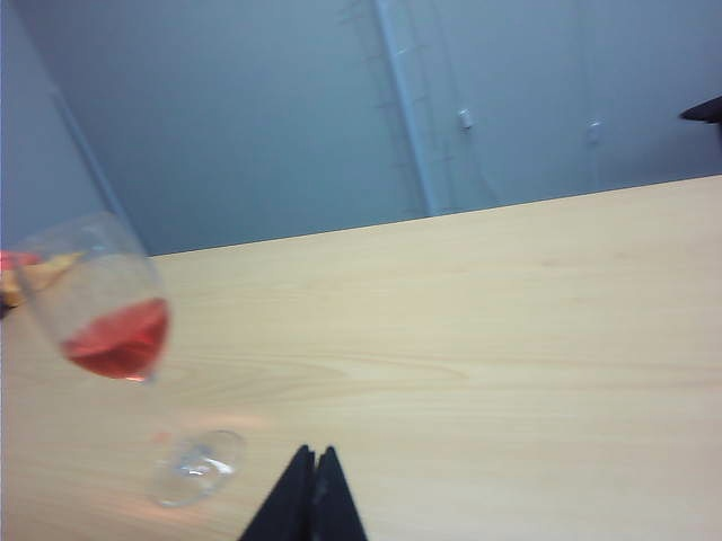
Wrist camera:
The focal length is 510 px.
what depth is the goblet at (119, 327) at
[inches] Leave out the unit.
12.6
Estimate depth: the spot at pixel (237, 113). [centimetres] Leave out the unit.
208.1
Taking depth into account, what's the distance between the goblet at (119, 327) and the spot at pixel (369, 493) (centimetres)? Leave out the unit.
18.9
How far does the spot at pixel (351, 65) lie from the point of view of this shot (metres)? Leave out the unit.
1.852
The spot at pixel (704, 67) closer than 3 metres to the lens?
Yes
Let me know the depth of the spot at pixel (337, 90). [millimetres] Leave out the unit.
1912
